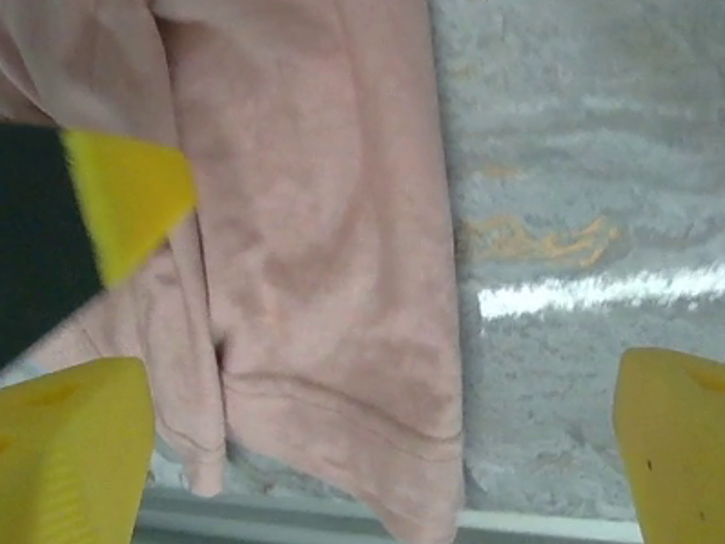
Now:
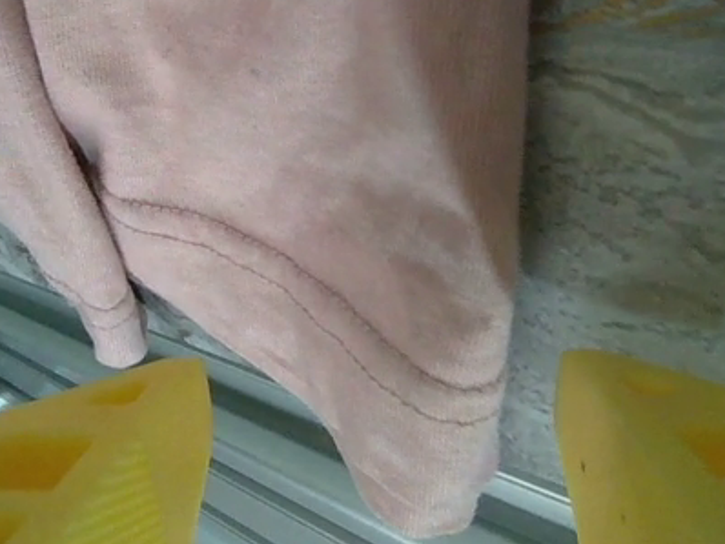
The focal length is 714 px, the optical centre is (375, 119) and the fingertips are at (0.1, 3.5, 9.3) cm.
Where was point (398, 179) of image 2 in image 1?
[403, 335]
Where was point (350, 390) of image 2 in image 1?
[382, 462]
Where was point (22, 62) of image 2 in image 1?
[201, 294]
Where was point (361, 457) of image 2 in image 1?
[391, 501]
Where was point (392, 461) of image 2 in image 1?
[409, 495]
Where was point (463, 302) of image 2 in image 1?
[439, 392]
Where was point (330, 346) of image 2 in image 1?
[369, 438]
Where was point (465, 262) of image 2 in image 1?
[439, 370]
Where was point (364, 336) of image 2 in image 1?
[389, 425]
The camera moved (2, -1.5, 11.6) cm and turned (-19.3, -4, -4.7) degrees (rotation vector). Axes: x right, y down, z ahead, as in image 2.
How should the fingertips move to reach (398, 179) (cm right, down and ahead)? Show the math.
Match in image 1: (403, 335)
Lens distortion: small
With the camera's turn undone = (403, 335) rotated by (19.3, 4, 4.7) degrees = (444, 92)
Disparity in y = 92 − 179 = -87 px
Pixels from centre = 92 − 119 = -27 px
Depth = (focal length × move down − pixels from centre × move ahead) / disparity = (714 × (-1.5) − (-27) × 11.6) / (-87) = (-1071 − (-313.2)) / (-87) = -757.8 / (-87) = 8.7 cm
Right of the camera = (x − centre x) × depth / focal length = (398 − 375) × 8.7 / 714 = 0.3 cm
Down from the camera = (y − centre y) × depth / focal length = (179 − 119) × 8.7 / 714 = 0.7 cm
Offset = (right, down, depth) − fingertips = (0.3, 0.7, 8.7) − (0.1, 3.5, 9.3) = (0.2, -2.8, -0.6) cm
Between the fingers? no
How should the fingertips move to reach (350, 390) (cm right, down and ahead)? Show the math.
Match in image 1: (382, 462)
Lens distortion: small
With the camera's turn undone = (382, 462) rotated by (19.3, 4, 4.7) degrees = (413, 201)
Disparity in y = 201 − 390 = -189 px
Pixels from centre = 201 − 119 = 82 px
Depth = (focal length × move down − pixels from centre × move ahead) / disparity = (714 × (-1.5) − 82 × 11.6) / (-189) = (-1071 − 951.2) / (-189) = -2022.2 / (-189) = 10.7 cm
Right of the camera = (x − centre x) × depth / focal length = (350 − 375) × 10.7 / 714 = -0.4 cm
Down from the camera = (y − centre y) × depth / focal length = (390 − 119) × 10.7 / 714 = 4.1 cm
Offset = (right, down, depth) − fingertips = (-0.4, 4.1, 10.7) − (0.1, 3.5, 9.3) = (-0.5, 0.6, 1.4) cm
Between the fingers? maybe
